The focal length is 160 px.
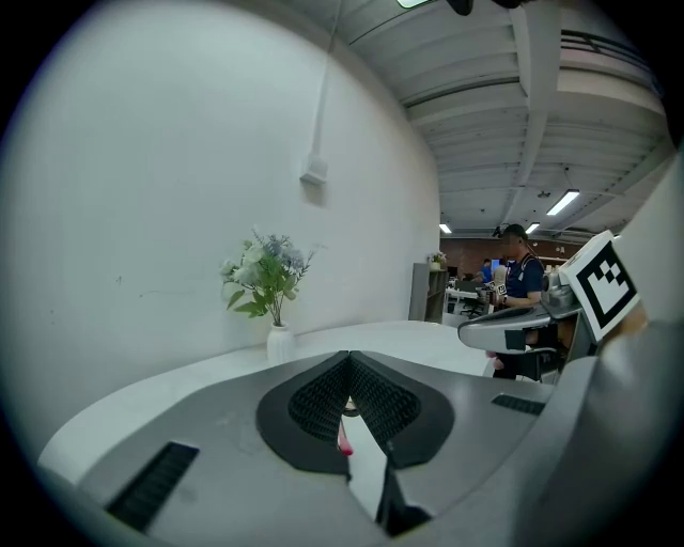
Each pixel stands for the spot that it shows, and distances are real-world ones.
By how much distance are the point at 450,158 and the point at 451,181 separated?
61.0cm

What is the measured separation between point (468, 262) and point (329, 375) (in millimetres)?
4940

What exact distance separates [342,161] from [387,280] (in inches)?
26.20

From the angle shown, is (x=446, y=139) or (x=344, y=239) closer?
(x=344, y=239)

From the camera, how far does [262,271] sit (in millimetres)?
295

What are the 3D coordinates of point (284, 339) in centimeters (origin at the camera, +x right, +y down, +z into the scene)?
(-12.1, 13.6, 30.8)

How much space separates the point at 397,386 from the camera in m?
0.06

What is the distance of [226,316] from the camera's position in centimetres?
36.4

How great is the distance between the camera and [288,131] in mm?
417

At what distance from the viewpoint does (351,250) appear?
68.7 cm

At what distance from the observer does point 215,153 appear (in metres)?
0.29

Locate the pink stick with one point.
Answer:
(342,438)

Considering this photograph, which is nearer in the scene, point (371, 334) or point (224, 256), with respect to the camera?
point (224, 256)

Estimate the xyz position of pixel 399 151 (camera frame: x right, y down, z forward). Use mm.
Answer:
(392, -868, 957)

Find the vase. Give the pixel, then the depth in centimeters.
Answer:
[278,342], 30.1 centimeters

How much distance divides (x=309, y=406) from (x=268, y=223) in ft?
1.53

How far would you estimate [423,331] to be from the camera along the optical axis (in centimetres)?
59.4

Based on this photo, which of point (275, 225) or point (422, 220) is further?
point (422, 220)

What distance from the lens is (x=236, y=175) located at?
343 mm
